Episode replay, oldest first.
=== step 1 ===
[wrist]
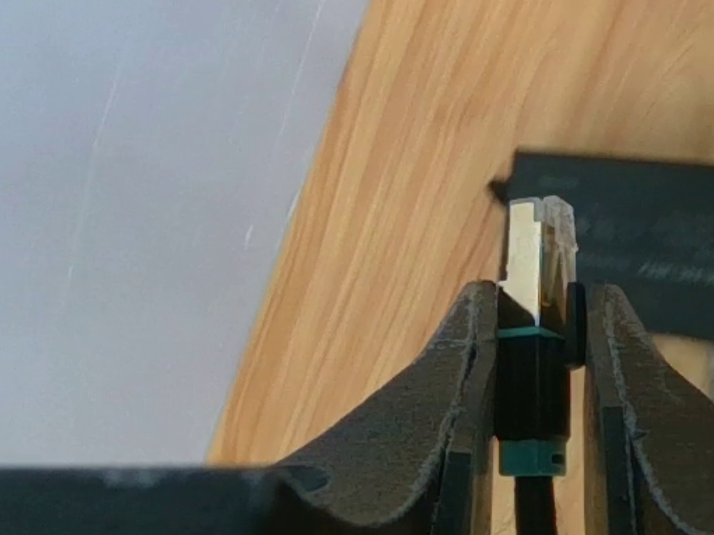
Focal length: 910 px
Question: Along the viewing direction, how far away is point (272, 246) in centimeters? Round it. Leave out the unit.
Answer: 43

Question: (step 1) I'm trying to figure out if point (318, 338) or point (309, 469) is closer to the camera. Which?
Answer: point (309, 469)

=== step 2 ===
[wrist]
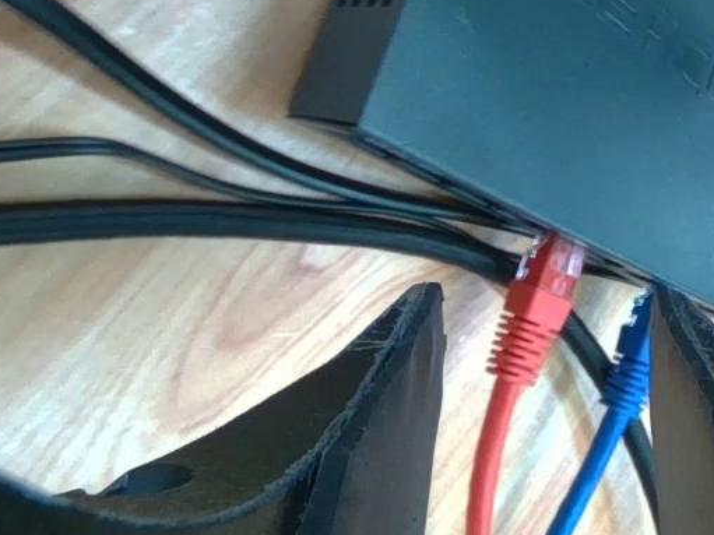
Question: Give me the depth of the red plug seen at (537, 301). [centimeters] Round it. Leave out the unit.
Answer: 20

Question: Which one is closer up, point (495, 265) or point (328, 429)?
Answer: point (328, 429)

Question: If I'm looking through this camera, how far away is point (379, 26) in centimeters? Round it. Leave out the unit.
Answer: 16

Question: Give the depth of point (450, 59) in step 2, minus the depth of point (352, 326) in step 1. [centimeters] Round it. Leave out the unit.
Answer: -24

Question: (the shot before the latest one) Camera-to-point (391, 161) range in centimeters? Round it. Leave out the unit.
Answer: 39

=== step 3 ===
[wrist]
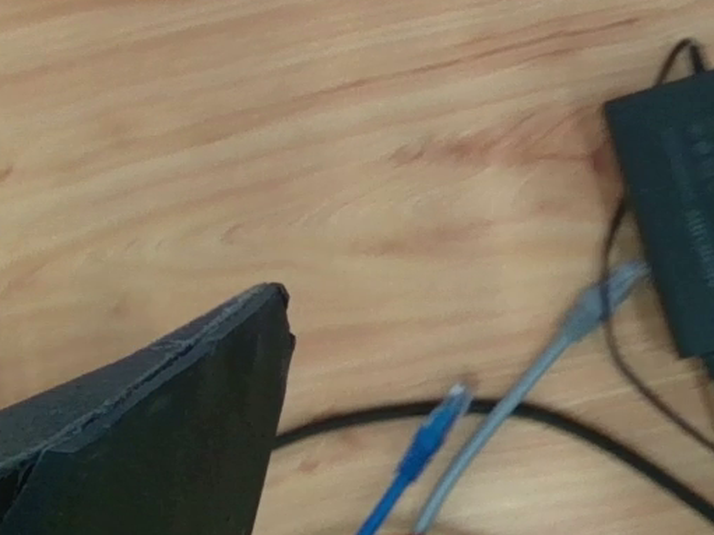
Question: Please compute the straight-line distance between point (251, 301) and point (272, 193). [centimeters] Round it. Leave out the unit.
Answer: 28

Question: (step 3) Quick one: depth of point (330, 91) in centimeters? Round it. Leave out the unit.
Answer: 42

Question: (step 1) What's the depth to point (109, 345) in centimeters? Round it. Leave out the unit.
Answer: 39

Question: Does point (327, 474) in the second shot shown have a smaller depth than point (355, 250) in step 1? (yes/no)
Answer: Yes.

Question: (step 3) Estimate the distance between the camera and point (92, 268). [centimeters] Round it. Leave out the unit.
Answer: 44

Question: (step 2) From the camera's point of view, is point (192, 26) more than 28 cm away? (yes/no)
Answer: No.

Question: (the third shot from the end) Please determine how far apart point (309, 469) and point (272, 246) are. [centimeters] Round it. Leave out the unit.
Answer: 35

